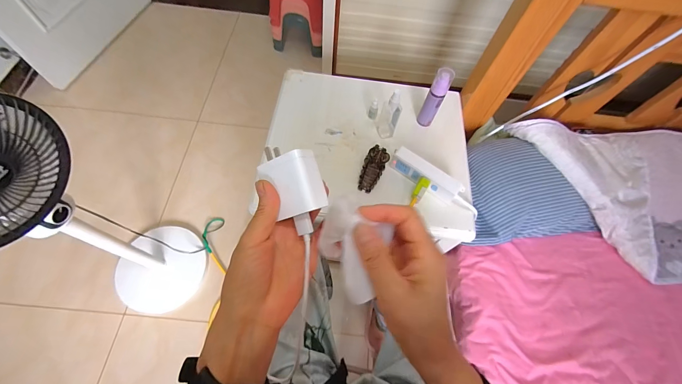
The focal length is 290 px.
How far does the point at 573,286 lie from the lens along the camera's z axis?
2.274 ft

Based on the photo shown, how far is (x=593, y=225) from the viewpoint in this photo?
73.7 centimetres

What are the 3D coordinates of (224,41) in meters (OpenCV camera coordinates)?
(-0.564, -0.730, 1.416)

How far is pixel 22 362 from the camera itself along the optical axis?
85.6 centimetres

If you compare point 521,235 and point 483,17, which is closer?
point 521,235

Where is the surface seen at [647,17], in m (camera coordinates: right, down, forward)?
(0.590, -0.335, 0.562)

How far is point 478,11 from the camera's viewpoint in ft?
3.064

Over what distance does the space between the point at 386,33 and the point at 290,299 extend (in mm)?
1110

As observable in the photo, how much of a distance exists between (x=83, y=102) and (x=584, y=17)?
180.9 cm

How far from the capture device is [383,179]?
653 mm

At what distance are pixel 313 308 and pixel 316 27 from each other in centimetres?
125.1

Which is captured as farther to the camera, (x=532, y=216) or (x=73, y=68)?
(x=73, y=68)

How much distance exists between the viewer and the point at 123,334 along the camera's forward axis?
0.898 metres

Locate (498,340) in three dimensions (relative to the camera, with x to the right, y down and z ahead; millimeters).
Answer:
(333, 315, 616)

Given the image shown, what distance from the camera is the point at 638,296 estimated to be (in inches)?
27.10

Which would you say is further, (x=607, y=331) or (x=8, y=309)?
(x=8, y=309)

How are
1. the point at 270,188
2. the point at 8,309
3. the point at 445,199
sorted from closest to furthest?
1. the point at 270,188
2. the point at 445,199
3. the point at 8,309

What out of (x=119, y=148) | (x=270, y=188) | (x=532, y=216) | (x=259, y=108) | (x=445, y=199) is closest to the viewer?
(x=270, y=188)

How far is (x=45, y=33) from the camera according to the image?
1.074 metres

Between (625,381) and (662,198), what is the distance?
512 mm

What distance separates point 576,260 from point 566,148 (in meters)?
0.279

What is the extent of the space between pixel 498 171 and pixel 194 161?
1073mm

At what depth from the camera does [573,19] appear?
36.69 inches
